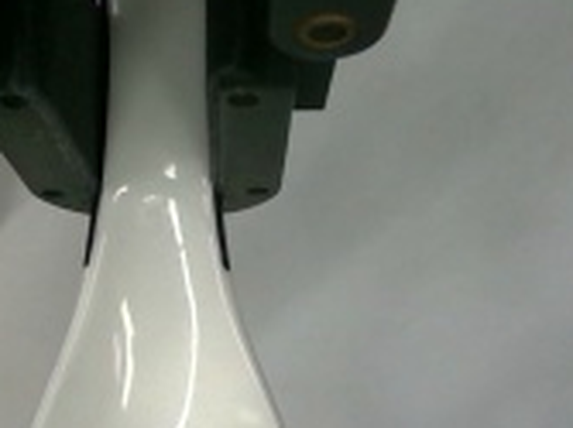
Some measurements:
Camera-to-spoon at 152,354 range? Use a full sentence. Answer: The depth of the spoon at 152,354 is 83 mm.
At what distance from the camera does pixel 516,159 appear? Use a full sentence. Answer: Measured from the camera, pixel 516,159 is 159 mm away.
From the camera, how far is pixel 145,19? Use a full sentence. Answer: By my estimate, pixel 145,19 is 86 mm from the camera.
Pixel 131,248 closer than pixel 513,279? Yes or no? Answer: yes
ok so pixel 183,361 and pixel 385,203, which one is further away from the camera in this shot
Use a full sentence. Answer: Measured from the camera, the farther of pixel 183,361 and pixel 385,203 is pixel 385,203.
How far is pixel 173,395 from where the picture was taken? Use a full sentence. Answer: Pixel 173,395 sits 83 mm from the camera.
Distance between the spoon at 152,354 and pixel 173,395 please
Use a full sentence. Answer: A string stretched from the spoon at 152,354 to pixel 173,395 would measure 5 mm.
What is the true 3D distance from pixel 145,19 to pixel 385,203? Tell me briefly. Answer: Straight-line distance, pixel 145,19 to pixel 385,203: 90 mm.
